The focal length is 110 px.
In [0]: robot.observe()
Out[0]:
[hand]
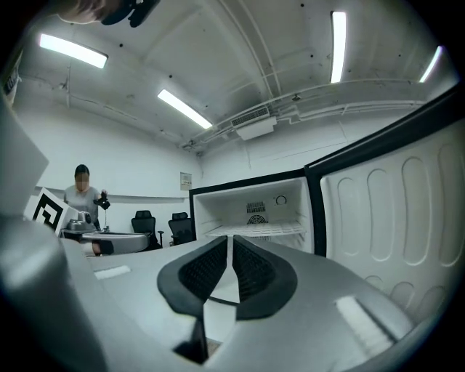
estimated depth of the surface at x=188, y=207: 10.3 feet.
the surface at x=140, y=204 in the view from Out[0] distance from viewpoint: 6.6 feet.
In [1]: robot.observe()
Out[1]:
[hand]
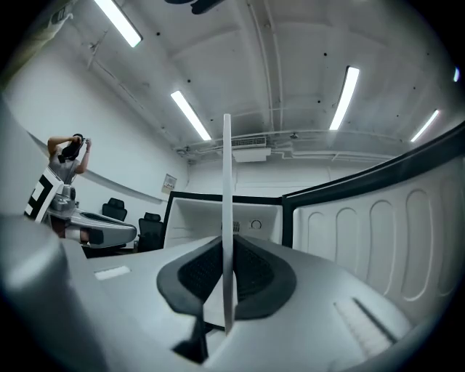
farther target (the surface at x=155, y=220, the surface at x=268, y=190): The surface at x=268, y=190.
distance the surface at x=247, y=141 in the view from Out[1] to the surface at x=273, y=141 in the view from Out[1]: 2.4 feet.
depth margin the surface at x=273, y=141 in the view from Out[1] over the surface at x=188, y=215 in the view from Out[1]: 7.0 feet.
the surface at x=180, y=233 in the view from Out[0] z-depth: 6.2 feet.
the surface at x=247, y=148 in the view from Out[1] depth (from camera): 8.6 feet.
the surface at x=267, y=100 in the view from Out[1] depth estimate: 6.2 feet.
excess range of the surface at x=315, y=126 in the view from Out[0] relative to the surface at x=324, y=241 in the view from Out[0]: 6.5 feet.
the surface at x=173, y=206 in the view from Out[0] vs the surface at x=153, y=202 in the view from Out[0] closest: The surface at x=153, y=202 in the view from Out[0].
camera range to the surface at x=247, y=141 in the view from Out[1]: 8.1 feet.
